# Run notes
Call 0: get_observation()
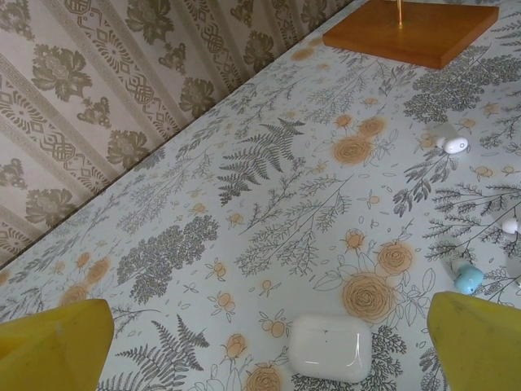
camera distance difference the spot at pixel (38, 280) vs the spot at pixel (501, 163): 12 cm
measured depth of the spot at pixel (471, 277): 22 cm
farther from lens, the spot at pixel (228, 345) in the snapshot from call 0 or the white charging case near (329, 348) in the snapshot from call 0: the spot at pixel (228, 345) in the snapshot from call 0
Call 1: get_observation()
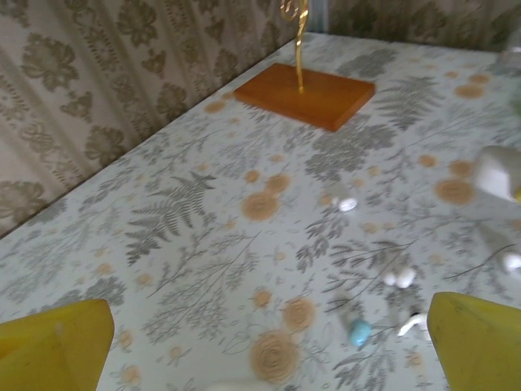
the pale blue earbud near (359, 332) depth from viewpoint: 25 cm
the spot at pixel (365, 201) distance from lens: 36 cm
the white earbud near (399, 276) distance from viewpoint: 28 cm
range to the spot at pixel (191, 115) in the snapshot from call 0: 54 cm
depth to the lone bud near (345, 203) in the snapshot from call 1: 35 cm
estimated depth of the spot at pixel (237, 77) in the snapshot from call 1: 67 cm
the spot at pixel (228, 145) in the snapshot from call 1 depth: 49 cm
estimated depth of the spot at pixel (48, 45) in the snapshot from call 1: 41 cm
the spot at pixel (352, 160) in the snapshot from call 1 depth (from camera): 41 cm
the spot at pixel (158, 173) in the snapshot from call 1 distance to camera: 47 cm
